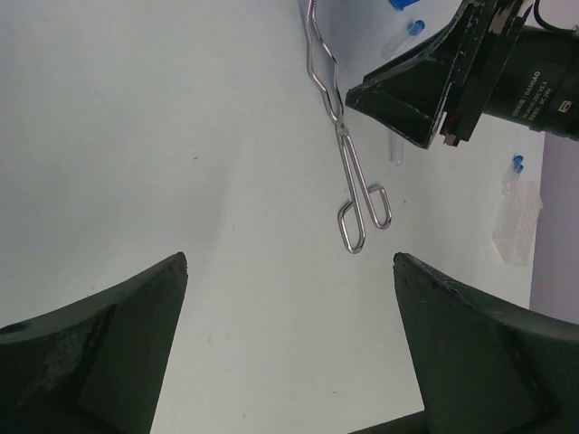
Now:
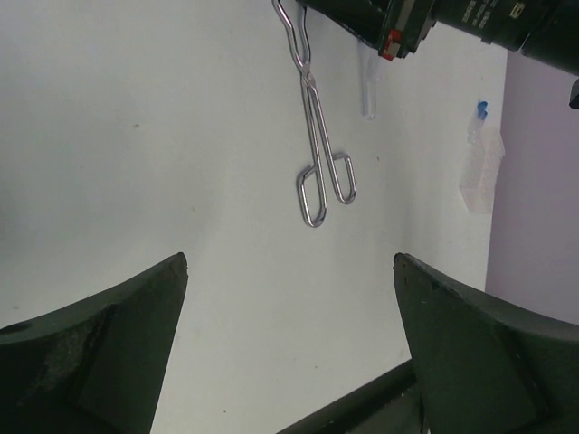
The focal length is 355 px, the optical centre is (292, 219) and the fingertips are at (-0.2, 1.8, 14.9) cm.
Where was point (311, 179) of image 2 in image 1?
[350, 213]
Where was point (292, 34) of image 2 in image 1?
[326, 96]
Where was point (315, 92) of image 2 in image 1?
[349, 140]
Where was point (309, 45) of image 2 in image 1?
[342, 101]
